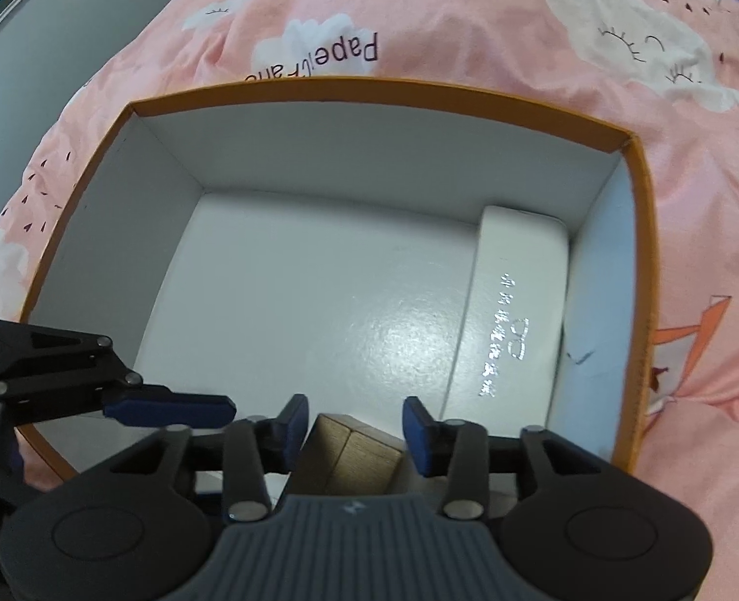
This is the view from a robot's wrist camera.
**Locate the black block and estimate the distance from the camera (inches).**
Not in this picture

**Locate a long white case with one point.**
(510, 311)

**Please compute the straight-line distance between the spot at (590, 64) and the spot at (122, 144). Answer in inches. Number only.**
14.4

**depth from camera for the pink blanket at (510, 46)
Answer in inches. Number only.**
7.8

